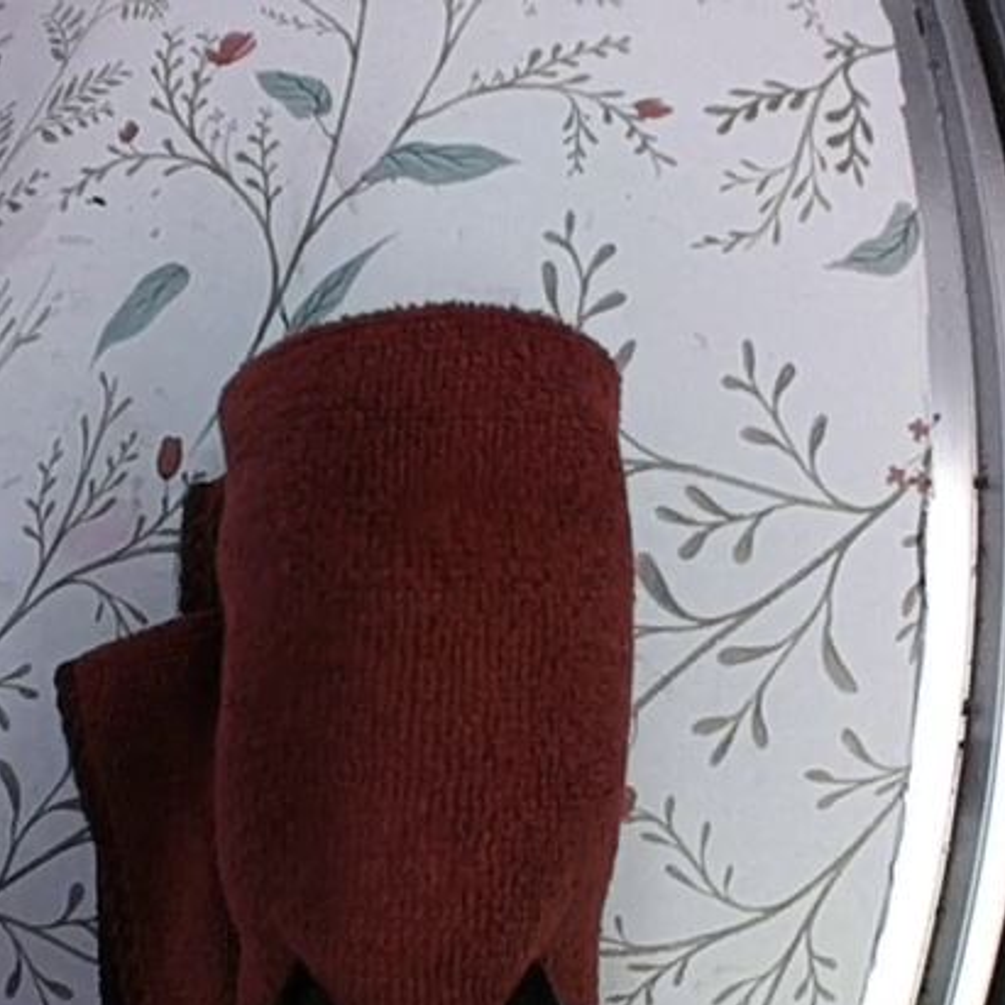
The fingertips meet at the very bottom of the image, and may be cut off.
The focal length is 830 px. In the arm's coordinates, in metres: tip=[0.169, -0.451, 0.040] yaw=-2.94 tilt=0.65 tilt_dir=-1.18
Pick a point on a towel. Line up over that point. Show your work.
Towel: at (350, 771)
Going straight down, the gripper lands at: (418, 996)
Offset right in the picture ≈ -0.004 m
Offset up in the picture ≈ 0.029 m
Picture right, in the arm's axes = (cos(yaw), sin(yaw)) = (cos(-2.94), sin(-2.94)) = (-0.980, -0.200)
Picture up, in the arm's axes = (-sin(yaw), cos(yaw)) = (0.200, -0.980)
Move = offset right × picture right + offset up × picture up = -0.004 × (-0.980, -0.200) + 0.029 × (0.200, -0.980) = (0.010, -0.028) m
Goal = tip + move = (0.169, -0.451) + (0.010, -0.028) = (0.179, -0.479) m
Length of the move = √(0.010² + (-0.028)²) = 0.030 m
Already lined up (within 0.02 m)? 0.030 ≥ 0.02, so no
